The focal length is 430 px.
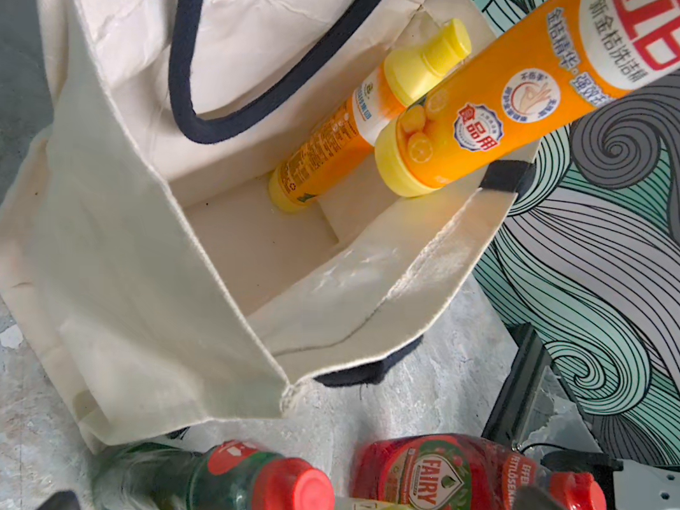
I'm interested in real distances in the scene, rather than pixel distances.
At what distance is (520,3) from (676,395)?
0.584 m

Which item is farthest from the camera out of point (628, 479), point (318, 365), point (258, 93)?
point (628, 479)

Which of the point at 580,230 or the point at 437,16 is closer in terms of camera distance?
the point at 437,16

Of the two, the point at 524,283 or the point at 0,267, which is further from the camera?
the point at 524,283

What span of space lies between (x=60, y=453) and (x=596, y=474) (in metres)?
0.471

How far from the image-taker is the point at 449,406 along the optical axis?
561 mm

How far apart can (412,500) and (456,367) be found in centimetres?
25.0

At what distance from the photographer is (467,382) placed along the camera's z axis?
1.977 ft

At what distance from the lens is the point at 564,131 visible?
63.1 centimetres

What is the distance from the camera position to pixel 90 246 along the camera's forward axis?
0.163 metres

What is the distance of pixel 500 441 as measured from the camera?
23.57 inches

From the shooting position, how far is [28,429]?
10.54 inches

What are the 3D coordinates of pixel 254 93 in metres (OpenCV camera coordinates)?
(-0.070, -0.120, 0.335)

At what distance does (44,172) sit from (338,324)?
144 millimetres

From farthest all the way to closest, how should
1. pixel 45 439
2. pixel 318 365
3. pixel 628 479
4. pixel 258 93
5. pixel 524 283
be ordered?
pixel 524 283 → pixel 628 479 → pixel 258 93 → pixel 45 439 → pixel 318 365

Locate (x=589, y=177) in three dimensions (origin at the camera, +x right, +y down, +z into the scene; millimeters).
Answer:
(342, -100, 639)

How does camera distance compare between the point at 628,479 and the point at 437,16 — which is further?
the point at 628,479

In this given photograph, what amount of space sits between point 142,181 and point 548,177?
0.658m

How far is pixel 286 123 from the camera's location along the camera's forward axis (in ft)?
1.272

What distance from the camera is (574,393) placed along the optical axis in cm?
78.7

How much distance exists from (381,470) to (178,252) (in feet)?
1.164

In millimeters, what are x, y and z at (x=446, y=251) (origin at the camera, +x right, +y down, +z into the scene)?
(60, -2, 256)

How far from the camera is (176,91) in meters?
0.232
